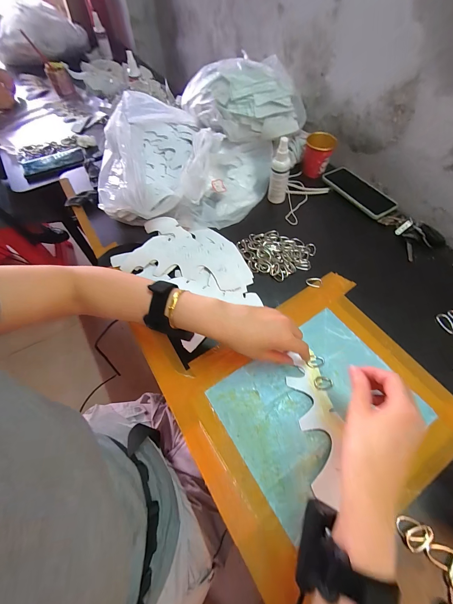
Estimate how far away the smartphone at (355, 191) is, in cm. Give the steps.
Opposite edges: (330, 170), (388, 214)
True size parallel to the image plane: about 16.5 cm
Size in pixels = sqrt((388 - 330)^2 + (214 - 170)^2) = 73 px
Focal length: about 260 px
Depth = focal length * true size / size in pixels = 260 * 16.5 / 73 = 58.8 cm
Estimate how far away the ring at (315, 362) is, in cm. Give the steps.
Opposite edges: (307, 362), (324, 362)
True size parallel to the image plane: about 2.5 cm
Size in pixels = 324 - 307 = 17 px
Depth = focal length * true size / size in pixels = 260 * 2.5 / 17 = 38.2 cm
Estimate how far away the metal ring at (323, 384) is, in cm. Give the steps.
Opposite edges: (313, 383), (332, 383)
True size parallel to the image plane: about 2.8 cm
Size in pixels = 332 - 313 = 19 px
Depth = focal length * true size / size in pixels = 260 * 2.8 / 19 = 38.3 cm
